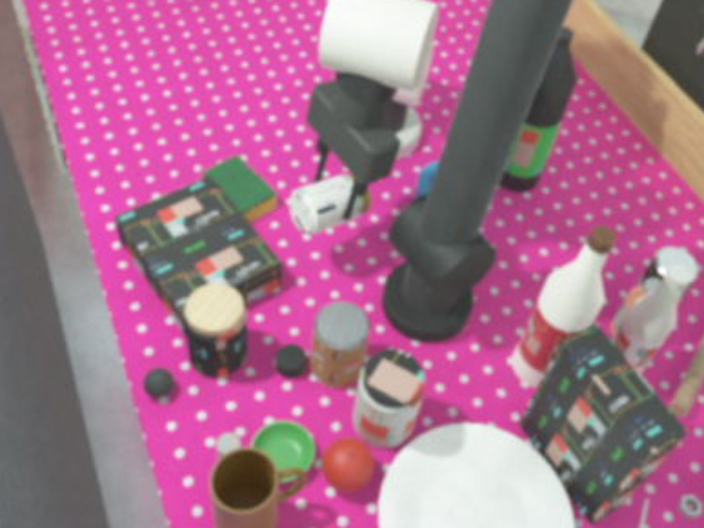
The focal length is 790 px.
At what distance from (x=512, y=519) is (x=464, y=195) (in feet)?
1.364

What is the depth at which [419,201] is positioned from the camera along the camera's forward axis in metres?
1.070

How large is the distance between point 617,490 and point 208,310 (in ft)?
1.795

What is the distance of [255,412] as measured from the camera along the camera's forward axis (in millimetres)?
1082

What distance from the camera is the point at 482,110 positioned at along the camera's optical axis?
2.833 ft

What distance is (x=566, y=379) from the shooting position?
0.950 m

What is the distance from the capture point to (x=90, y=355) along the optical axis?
2.099m

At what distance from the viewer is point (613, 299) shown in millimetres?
1245

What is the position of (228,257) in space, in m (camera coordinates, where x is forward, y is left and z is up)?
(1.157, 0.178, 0.010)

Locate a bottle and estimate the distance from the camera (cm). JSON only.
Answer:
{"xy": [652, 319], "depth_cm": 103.6}

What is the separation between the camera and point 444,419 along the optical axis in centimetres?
109.7

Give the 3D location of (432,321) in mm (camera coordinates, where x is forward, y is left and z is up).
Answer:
(1150, -117, -83)

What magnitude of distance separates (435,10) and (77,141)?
72.3 centimetres

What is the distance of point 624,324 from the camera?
1085 mm
